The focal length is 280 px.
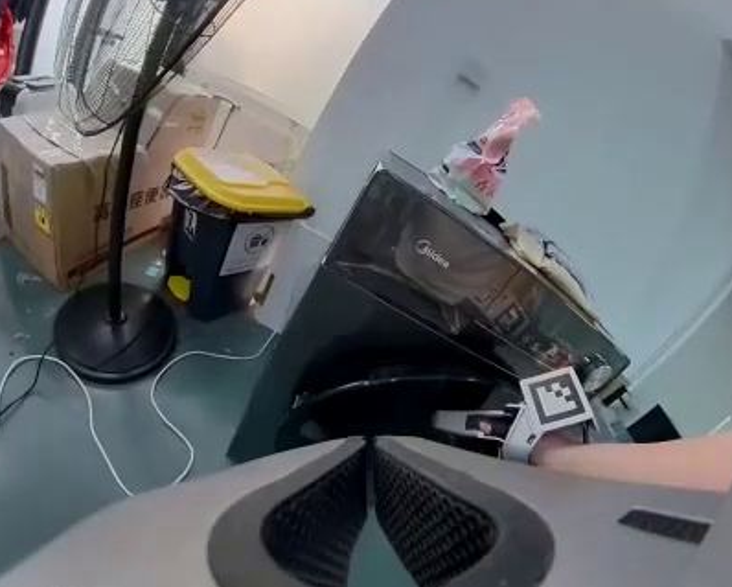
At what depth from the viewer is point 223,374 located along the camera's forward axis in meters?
0.864

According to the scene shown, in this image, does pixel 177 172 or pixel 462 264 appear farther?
pixel 177 172

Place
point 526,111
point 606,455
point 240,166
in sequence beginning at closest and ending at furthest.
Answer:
point 606,455, point 526,111, point 240,166

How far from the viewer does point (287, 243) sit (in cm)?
100.0

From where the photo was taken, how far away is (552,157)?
863 mm

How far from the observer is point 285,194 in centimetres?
86.3

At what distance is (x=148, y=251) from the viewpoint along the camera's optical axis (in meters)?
1.037

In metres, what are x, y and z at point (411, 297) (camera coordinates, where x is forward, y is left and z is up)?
(0.346, -0.057, -0.005)

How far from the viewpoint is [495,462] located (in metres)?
0.080

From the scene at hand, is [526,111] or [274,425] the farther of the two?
[274,425]

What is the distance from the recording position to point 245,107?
1059 millimetres

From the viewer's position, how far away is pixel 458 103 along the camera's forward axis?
0.817 metres

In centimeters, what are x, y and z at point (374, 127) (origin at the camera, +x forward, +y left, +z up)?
(87.5, -2.8, 57.0)

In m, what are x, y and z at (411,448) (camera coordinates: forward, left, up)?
(0.095, -0.017, -0.058)

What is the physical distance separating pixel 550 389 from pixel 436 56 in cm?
101.5

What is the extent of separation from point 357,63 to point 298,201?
51.2 cm

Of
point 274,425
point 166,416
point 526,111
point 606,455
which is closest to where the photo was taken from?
point 606,455

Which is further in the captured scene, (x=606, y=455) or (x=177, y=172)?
(x=177, y=172)

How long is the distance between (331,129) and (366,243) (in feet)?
2.518

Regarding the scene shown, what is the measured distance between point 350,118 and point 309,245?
0.466 m

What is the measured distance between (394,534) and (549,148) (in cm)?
118.9

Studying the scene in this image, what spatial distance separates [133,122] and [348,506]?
72.4cm

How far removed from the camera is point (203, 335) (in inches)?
36.44
